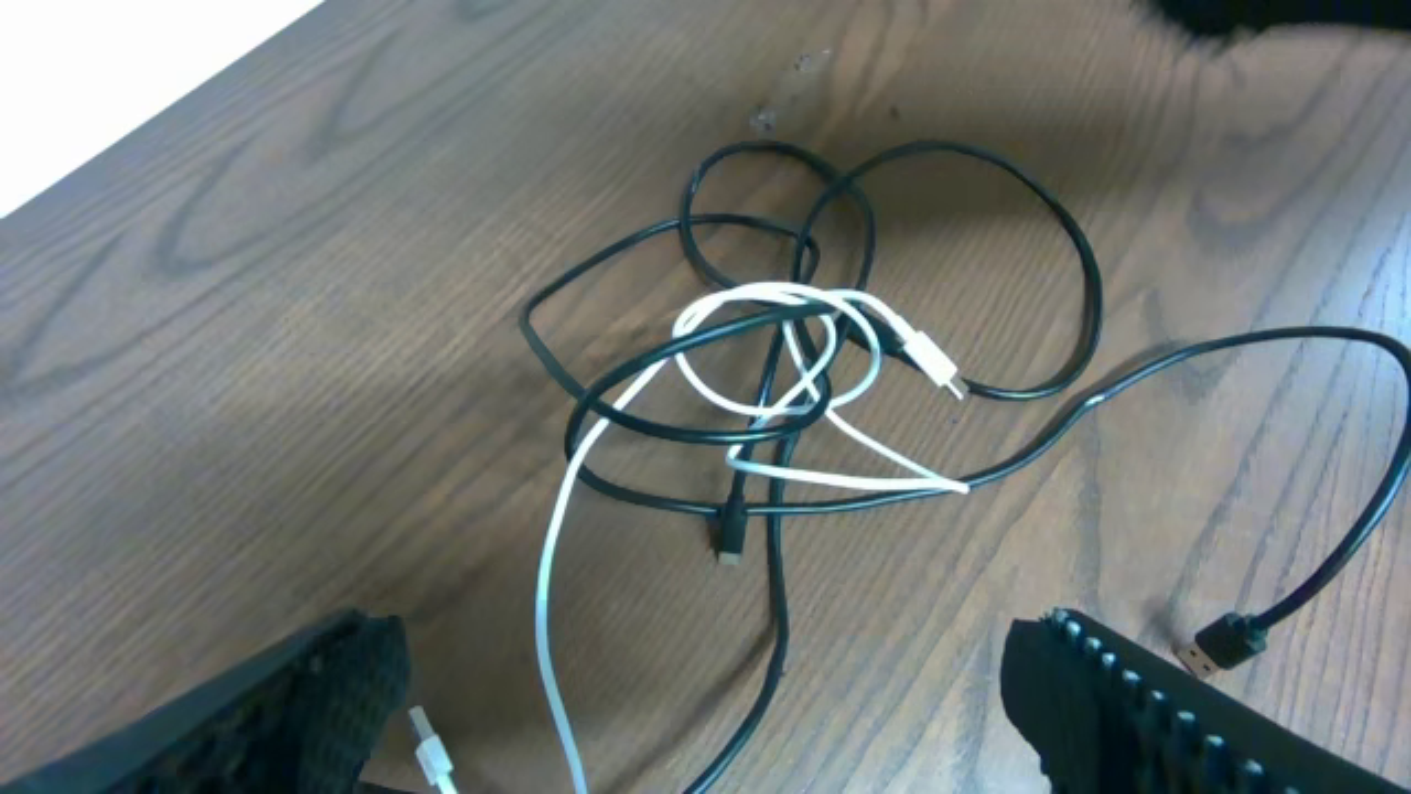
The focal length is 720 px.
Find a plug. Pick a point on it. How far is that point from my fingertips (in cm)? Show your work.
Where the fingertips would meet: pixel (703, 651), depth ~ 9.5 cm
Plug: pixel (929, 356), depth ~ 33.3 cm
Forward = object depth - fingertip depth = 33.3 - 9.5 = 23.8 cm
Right of the fingertips ~ 10.2 cm
Down from the fingertips ~ -5.3 cm
Distance = sqrt(forward**2 + right**2 + down**2) = sqrt(23.8**2 + 10.2**2 + (-5.3)**2) = 26.4 cm
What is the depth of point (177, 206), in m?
0.389
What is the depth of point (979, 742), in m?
0.261
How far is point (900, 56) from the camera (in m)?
0.440
